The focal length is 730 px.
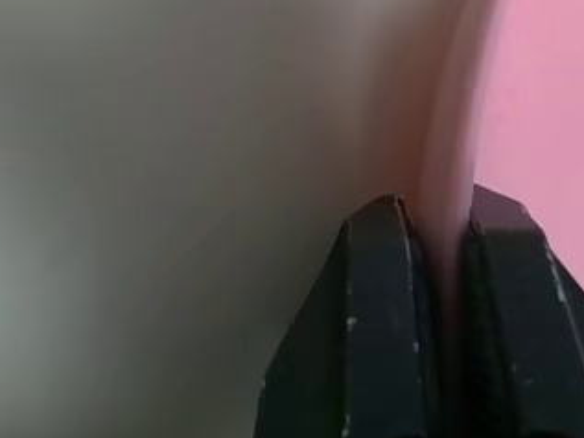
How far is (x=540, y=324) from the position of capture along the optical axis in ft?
0.215

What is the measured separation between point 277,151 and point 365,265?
1.35 inches

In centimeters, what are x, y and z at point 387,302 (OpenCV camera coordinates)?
(0.9, 0.8, 6.7)

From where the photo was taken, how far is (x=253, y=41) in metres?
0.102

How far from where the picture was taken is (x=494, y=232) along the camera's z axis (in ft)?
0.243

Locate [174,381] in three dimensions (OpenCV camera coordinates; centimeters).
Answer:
(-1.4, 1.9, 8.9)

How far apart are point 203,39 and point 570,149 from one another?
0.216 ft

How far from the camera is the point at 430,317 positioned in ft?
0.225

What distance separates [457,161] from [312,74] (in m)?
0.034

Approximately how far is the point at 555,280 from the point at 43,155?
0.191 feet

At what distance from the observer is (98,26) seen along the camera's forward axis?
0.300ft

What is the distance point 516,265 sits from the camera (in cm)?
7.0

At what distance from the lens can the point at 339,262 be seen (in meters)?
0.073

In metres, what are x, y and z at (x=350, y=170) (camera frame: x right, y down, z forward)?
(0.009, -0.007, 0.108)

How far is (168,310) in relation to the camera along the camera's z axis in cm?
9.0

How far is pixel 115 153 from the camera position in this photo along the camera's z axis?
90 millimetres

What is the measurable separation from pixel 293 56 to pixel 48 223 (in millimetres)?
42

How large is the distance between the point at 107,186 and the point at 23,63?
0.017 m
